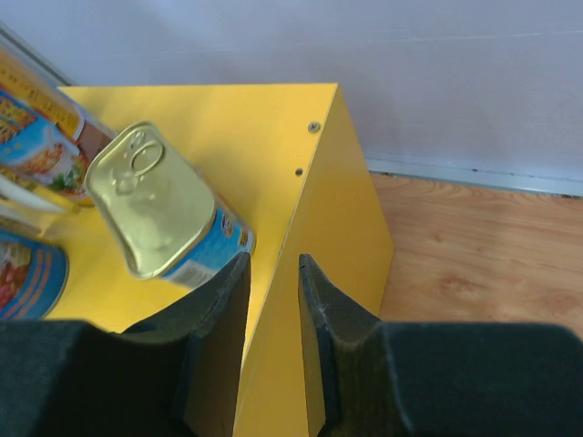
1. Depth of the spot at pixel (x=383, y=164) from the viewer? I need it in inches.
23.4 inches.
2. Can you tell how far the spot at pixel (x=253, y=161) is from the camera? I need it in inches.
9.2 inches.
3. Estimate how far from the lens the spot at pixel (x=156, y=66) is. I need it in inches.
22.5 inches.
4. How far off is the spot at pixel (x=213, y=258) from whoever took this picture? I need it in inches.
7.1 inches.
5. what is distance between the spot at pixel (x=156, y=66) and the spot at pixel (x=213, y=258)
I need it in inches.
19.9 inches.
6. Find the depth of the spot at pixel (x=282, y=236). I need it in inches.
8.0 inches.
7. Is the gap between the camera and the spot at pixel (x=29, y=157) smaller than 20 inches? Answer yes or no.
Yes.
8. Could you estimate how far the spot at pixel (x=24, y=104) is from the camera? I need it in inches.
8.0 inches.
